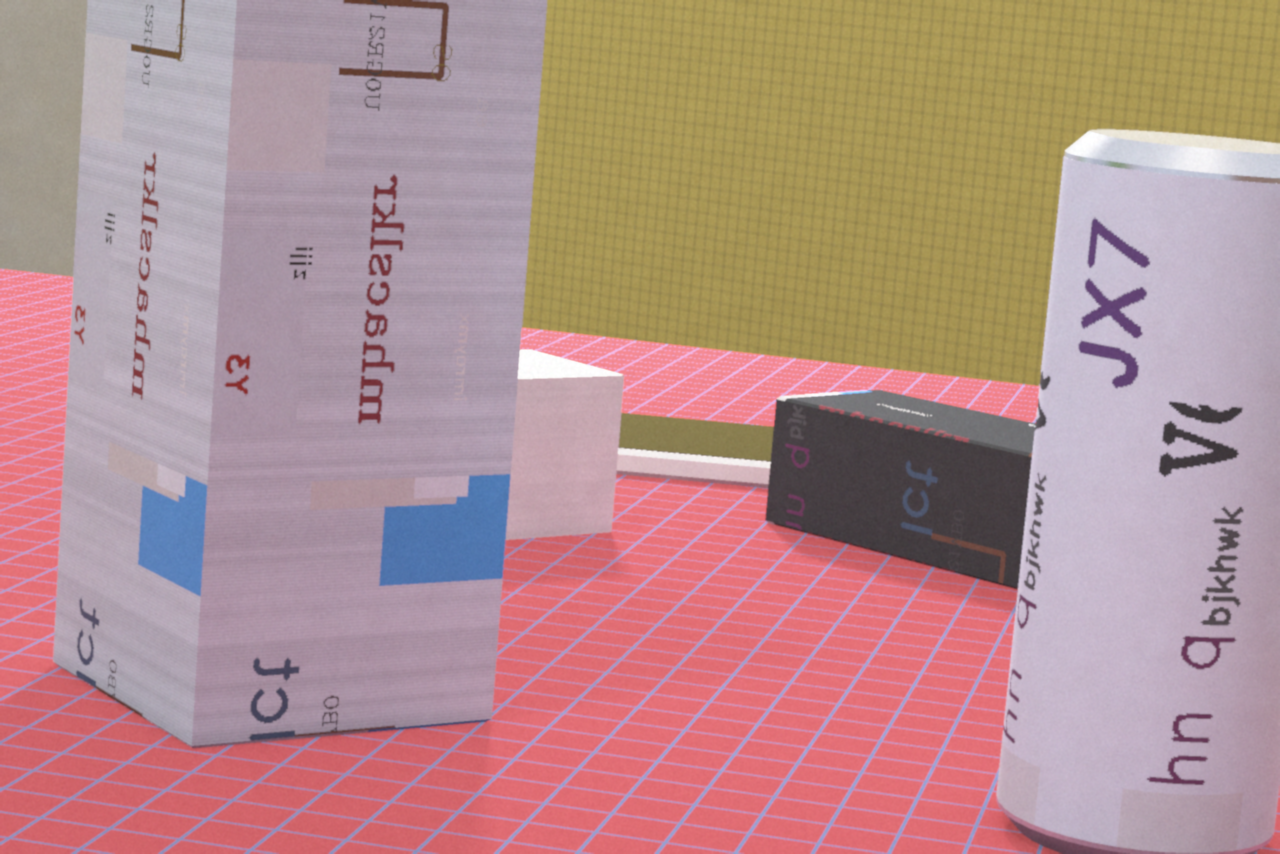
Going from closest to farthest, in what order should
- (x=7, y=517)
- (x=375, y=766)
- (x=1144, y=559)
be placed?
(x=1144, y=559), (x=375, y=766), (x=7, y=517)

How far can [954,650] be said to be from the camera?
725 mm

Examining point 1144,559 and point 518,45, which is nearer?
point 1144,559

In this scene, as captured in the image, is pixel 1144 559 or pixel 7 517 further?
pixel 7 517

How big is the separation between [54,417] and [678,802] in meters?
0.413

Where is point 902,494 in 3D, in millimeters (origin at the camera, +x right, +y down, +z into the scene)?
(72, 19, 827)

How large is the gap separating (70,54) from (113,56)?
3.971 meters

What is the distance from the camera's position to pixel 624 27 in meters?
4.784

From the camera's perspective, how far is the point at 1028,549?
56.9cm

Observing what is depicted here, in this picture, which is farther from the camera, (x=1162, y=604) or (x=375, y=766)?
(x=375, y=766)

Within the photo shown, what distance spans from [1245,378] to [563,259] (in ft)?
14.330

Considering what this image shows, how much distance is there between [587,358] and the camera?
1163mm

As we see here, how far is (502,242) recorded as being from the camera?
605mm

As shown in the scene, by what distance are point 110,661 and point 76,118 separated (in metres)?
3.996

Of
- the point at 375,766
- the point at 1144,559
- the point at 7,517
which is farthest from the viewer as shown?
the point at 7,517

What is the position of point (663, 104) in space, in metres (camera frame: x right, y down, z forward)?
(0.037, -0.509, 4.752)

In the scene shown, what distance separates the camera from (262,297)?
57.7cm

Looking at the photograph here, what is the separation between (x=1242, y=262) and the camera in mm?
538

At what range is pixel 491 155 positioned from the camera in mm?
600

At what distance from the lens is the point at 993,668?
0.710m

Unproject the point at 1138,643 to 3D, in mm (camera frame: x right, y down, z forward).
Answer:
(91, 40, 550)

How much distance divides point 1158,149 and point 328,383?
0.546 ft

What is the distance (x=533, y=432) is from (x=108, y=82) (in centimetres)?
22.5
